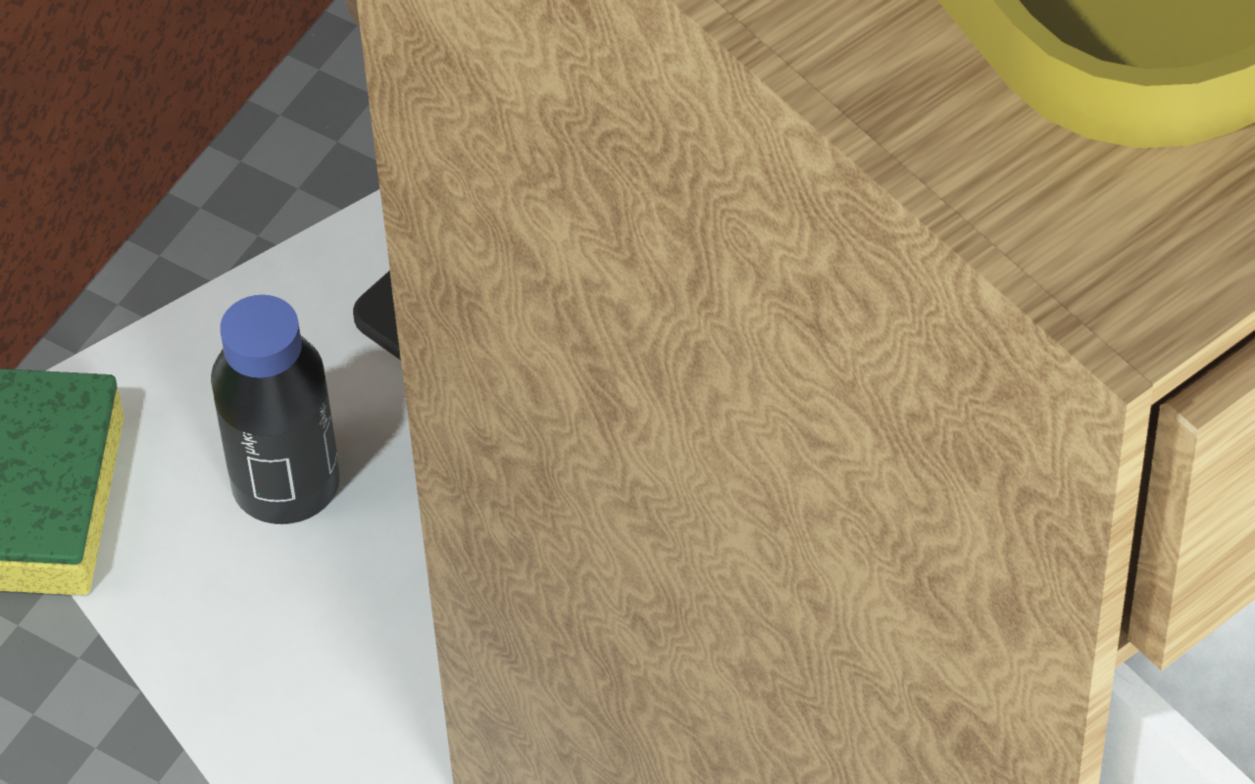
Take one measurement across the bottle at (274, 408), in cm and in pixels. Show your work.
Actual size ≈ 4.3 cm
Endpoints: (218, 418), (329, 400)
Apparent size = √((329 - 218)² + (418 - 400)²) = 112 px
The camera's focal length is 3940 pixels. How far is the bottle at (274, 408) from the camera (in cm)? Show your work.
Distance = focal length × actual size / apparent size = 3940 × 4.3 / 112 = 151.3 cm
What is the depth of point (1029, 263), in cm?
91.3
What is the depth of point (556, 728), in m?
1.348
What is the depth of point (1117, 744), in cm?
102.6
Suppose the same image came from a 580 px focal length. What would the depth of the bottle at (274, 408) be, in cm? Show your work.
Distance = focal length × actual size / apparent size = 580 × 4.3 / 112 = 22.3 cm
